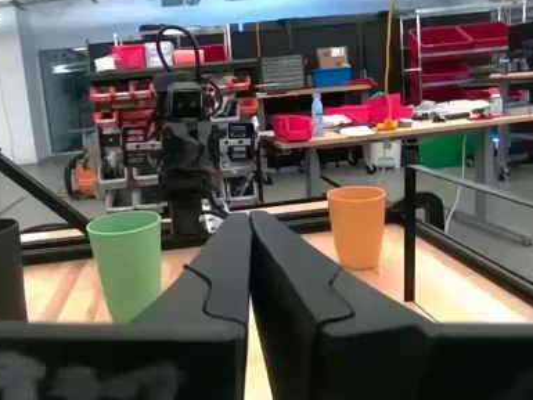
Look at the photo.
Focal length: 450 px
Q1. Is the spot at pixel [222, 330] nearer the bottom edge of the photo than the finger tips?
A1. Yes.

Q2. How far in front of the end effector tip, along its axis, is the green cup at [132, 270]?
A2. 32.2 cm.

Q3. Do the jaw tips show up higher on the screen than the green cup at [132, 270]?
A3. Yes.

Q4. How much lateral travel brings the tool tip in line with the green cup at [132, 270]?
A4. 8.9 cm left.

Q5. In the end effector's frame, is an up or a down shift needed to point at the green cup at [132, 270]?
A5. Down.

